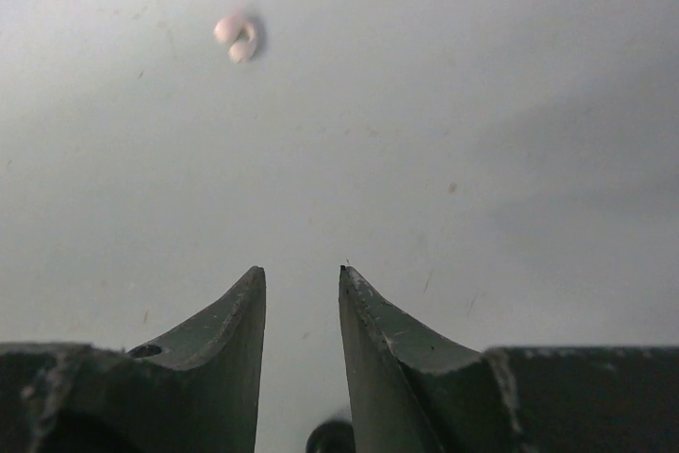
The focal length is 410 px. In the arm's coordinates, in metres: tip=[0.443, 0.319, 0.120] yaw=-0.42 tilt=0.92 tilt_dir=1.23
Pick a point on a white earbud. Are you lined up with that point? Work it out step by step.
White earbud: pixel (234, 25)
Going straight down, the gripper lands at: (320, 261)
Offset right in the image: about -0.052 m
Offset up in the image: about 0.144 m
Image right, in the arm's axes = (cos(yaw), sin(yaw)) = (cos(-0.42), sin(-0.42)) = (0.913, -0.408)
Image up, in the arm's axes = (-sin(yaw), cos(yaw)) = (0.408, 0.913)
Move = offset right * image right + offset up * image up = -0.052 * (0.913, -0.408) + 0.144 * (0.408, 0.913) = (0.011, 0.153) m
Goal = tip + move = (0.443, 0.319) + (0.011, 0.153) = (0.454, 0.472) m
Distance to move = sqrt(0.011^2 + 0.153^2) = 0.153 m
Lined up (within 0.02 m)? 0.153 >= 0.02, so no
